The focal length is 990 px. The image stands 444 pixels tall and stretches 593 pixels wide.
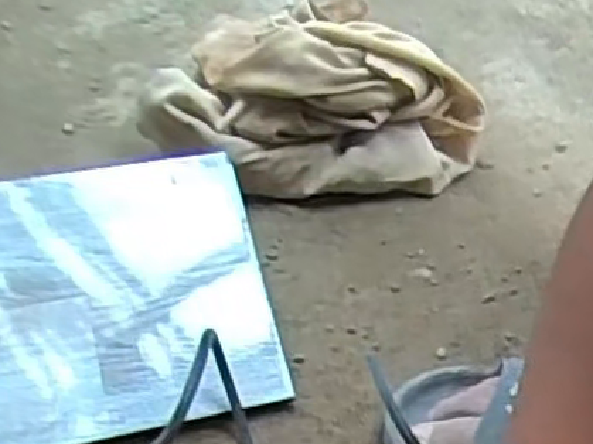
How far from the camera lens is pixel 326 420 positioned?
0.655 meters

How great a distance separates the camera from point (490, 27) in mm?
1039

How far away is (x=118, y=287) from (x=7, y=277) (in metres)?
0.072

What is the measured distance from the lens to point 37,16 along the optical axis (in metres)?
1.033

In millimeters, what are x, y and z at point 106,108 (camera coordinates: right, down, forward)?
(-176, -105, 914)

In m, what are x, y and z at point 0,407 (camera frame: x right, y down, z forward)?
(-0.185, 0.117, 0.617)

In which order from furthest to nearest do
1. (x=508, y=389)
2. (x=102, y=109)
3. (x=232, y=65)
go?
1. (x=102, y=109)
2. (x=232, y=65)
3. (x=508, y=389)

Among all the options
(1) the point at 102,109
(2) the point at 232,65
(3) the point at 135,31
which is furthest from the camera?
(3) the point at 135,31

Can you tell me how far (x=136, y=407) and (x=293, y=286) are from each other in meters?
0.165

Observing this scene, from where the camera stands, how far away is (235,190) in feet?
2.348

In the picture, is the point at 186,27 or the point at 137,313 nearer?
the point at 137,313

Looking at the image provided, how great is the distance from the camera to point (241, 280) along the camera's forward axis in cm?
68.2

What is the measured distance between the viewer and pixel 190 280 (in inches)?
26.61

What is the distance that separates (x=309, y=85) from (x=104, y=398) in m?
0.283

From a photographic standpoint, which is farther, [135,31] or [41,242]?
[135,31]

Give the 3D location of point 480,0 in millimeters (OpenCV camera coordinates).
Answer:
(201, -243, 1085)

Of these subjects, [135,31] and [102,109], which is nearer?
[102,109]

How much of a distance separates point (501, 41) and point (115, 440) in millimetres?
612

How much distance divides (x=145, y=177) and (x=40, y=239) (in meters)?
0.090

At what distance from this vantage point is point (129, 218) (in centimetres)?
68.5

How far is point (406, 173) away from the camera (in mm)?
814

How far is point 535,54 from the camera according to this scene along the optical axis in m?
1.011

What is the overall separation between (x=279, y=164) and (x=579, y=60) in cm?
39.1
